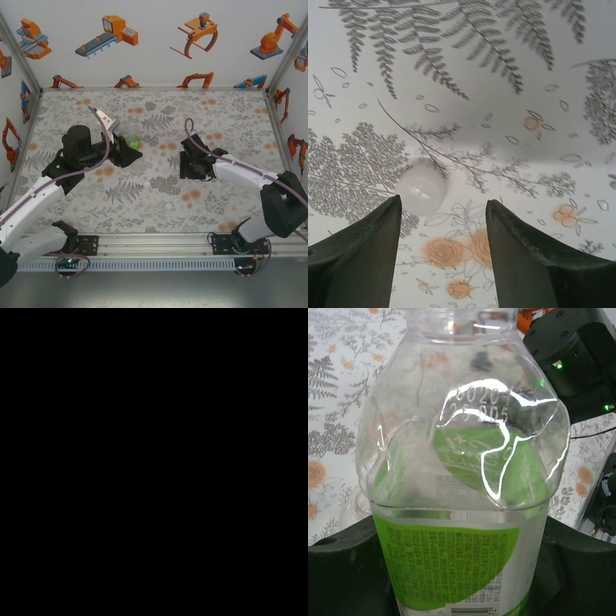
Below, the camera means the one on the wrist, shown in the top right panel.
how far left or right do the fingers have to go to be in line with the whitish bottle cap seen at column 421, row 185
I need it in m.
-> Left 0.015 metres.
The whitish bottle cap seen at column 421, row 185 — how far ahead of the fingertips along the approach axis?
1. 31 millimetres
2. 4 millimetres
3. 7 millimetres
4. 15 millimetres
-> 1. 31 millimetres
